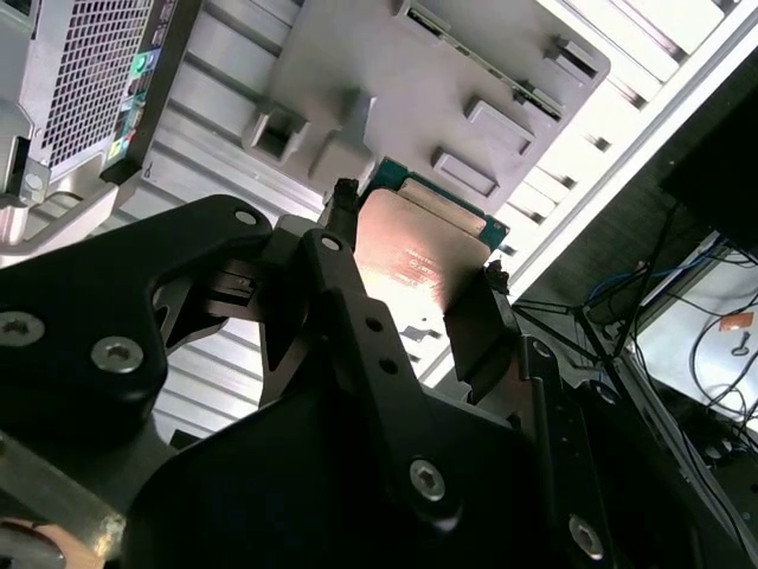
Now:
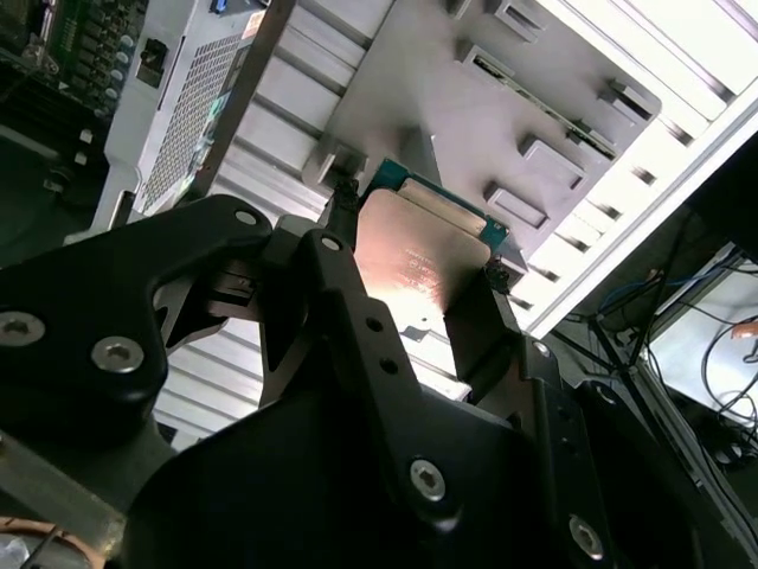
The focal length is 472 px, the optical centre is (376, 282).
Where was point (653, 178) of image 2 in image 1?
[607, 144]
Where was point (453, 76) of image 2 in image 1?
[391, 33]
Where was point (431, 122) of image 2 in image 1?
[372, 84]
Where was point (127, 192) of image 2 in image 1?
[20, 138]
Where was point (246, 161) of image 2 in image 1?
[182, 126]
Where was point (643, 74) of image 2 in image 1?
[590, 30]
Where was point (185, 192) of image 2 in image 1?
[119, 158]
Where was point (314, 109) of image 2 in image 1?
[250, 70]
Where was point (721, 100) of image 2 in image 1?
[673, 60]
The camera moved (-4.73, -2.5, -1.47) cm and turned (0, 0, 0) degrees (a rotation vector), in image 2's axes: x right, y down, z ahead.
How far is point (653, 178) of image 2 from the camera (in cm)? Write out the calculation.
Match in image 1: (607, 144)
Lens distortion: small
With the camera's turn undone = (607, 144) rotated by (0, 0, 0) degrees = (607, 144)
Shift in x = 607 - 653 = -46 px
Pixels from centre = 607 - 376 = 231 px
Depth = (focal length * move right - pixels from centre * move ahead) / shift = (472 * (-4.73) - 231 * (-1.47)) / (-46) = (-2232.56 - (-339.57)) / (-46) = -1892.99 / (-46) = 41.2 cm
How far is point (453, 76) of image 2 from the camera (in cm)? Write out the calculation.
Match in image 1: (391, 33)
Lens distortion: small
With the camera's turn undone = (391, 33) rotated by (0, 0, 0) degrees = (391, 33)
Shift in x = 391 - 453 = -62 px
Pixels from centre = 391 - 376 = 15 px
Depth = (focal length * move right - pixels from centre * move ahead) / shift = (472 * (-4.73) - 15 * (-1.47)) / (-62) = (-2232.56 - (-22.05)) / (-62) = -2210.51 / (-62) = 35.7 cm
